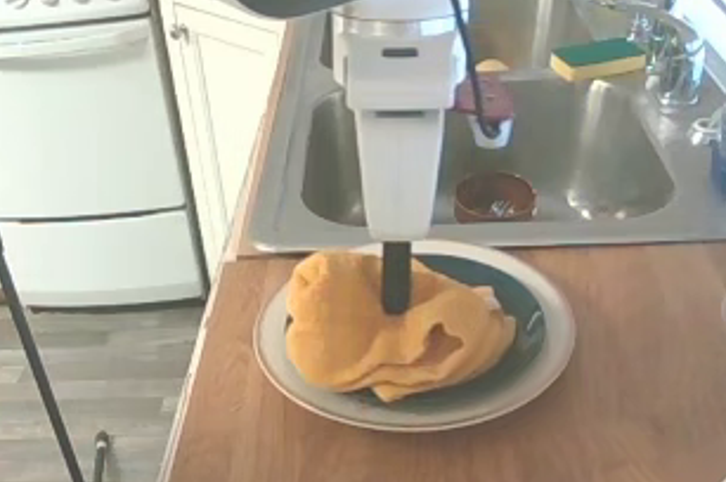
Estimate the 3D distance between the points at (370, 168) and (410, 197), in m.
0.029
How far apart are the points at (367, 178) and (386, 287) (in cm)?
14.5
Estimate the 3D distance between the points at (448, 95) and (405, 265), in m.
0.162
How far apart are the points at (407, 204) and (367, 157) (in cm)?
3.7
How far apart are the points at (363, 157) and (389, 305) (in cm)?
17.0
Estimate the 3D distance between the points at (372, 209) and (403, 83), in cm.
7.6
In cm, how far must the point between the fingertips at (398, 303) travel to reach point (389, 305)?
1.0
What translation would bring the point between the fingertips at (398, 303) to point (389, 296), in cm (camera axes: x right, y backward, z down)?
-0.8, 1.2, -0.6
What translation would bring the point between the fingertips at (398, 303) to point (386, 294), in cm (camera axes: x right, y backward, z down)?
-1.0, 1.3, -0.8
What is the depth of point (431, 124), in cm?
54.6
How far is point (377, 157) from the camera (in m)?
0.547
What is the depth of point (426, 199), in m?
0.550
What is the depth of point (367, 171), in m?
0.549
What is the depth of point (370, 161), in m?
0.548
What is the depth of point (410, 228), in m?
0.557
